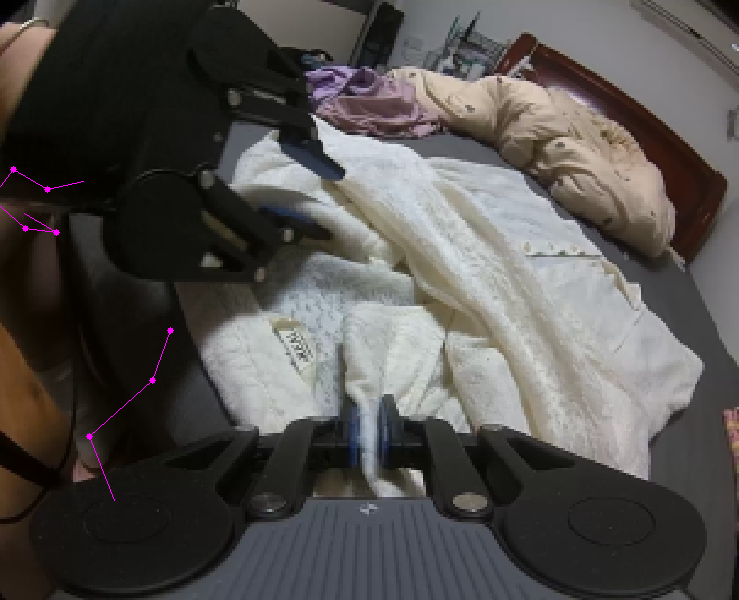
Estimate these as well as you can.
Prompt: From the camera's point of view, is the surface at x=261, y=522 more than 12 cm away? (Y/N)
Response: N

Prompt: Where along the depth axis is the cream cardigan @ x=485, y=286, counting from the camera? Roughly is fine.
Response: approximately 21 cm

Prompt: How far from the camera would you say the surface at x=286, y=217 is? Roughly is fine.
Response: approximately 18 cm

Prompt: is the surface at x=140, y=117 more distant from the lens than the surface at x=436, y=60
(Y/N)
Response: N

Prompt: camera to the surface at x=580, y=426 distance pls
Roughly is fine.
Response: approximately 15 cm

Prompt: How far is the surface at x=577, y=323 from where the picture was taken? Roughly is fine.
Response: approximately 24 cm

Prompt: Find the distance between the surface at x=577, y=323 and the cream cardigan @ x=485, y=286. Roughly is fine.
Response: approximately 10 cm

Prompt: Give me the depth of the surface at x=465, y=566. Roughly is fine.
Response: approximately 4 cm

